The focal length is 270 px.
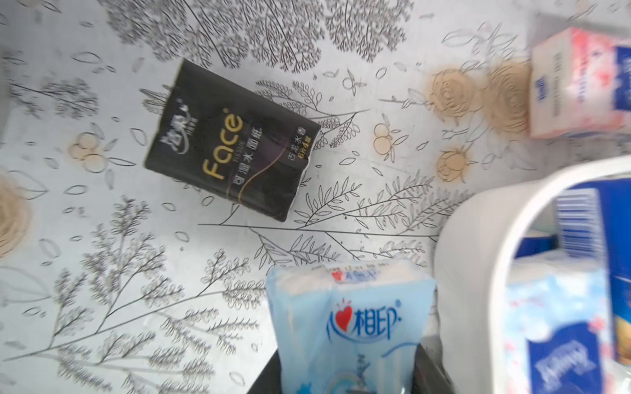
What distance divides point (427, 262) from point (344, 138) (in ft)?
0.275

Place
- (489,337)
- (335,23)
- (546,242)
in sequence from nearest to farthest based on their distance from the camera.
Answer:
(489,337)
(546,242)
(335,23)

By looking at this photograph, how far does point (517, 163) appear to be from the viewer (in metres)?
0.156

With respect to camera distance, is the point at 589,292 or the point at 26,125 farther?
the point at 26,125

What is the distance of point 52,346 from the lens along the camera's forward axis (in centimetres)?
14.0

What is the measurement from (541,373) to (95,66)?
22.8cm

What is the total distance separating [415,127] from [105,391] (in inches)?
8.08

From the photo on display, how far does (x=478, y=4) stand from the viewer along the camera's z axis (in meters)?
0.151

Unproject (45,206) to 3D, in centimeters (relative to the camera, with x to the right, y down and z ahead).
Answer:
(-12.3, 0.4, 13.8)

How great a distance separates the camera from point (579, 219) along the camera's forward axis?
10.5 cm

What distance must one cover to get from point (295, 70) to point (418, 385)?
0.138 m

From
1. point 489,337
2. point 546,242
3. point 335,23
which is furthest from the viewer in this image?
point 335,23

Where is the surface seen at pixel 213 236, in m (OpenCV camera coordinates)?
(-0.051, 0.019, 0.144)

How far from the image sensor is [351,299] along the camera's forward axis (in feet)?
0.243

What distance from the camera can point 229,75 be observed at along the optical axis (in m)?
0.142

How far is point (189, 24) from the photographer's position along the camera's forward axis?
5.52 inches

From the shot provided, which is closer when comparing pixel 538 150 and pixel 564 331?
pixel 564 331

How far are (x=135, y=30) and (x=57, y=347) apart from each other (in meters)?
0.146

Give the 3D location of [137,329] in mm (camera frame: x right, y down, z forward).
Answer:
(-87, 62, 143)

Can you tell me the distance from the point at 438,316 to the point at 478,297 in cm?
6.9

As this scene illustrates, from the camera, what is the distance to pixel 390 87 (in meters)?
0.148

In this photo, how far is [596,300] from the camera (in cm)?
9.4

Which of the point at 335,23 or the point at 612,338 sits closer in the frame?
the point at 612,338
